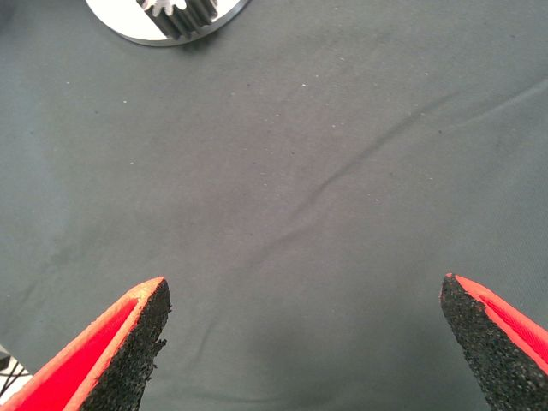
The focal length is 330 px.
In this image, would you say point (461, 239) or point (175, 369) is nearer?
point (461, 239)

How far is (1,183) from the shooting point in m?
0.226

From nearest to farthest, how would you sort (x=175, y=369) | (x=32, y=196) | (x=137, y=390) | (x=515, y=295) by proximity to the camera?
1. (x=137, y=390)
2. (x=515, y=295)
3. (x=175, y=369)
4. (x=32, y=196)

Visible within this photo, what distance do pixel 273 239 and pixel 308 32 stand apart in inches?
5.00

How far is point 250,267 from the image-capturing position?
0.642 feet

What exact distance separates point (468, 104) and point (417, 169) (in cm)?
4.6

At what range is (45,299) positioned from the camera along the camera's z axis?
21.5 centimetres

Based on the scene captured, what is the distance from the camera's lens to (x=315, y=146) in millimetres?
194

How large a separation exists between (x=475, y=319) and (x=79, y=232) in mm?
222

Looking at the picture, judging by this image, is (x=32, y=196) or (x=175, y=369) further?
(x=32, y=196)

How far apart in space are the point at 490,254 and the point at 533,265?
22 millimetres

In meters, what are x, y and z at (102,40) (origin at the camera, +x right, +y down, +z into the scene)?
(-0.118, -0.116, 0.221)

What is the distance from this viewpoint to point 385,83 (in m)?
0.190

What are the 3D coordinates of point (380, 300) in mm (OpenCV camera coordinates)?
(58, 49, 183)

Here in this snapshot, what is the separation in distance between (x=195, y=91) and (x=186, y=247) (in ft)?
0.323

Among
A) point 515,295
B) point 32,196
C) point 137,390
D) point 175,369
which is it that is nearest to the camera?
point 137,390

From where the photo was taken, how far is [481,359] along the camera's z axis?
0.267 feet

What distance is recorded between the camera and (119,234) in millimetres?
209

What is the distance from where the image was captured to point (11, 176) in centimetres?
22.5

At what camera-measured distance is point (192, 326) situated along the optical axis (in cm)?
19.9

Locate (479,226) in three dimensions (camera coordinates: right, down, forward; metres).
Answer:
(0.110, 0.008, 0.178)

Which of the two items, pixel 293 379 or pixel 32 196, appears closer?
pixel 293 379

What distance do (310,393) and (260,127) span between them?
0.158 metres
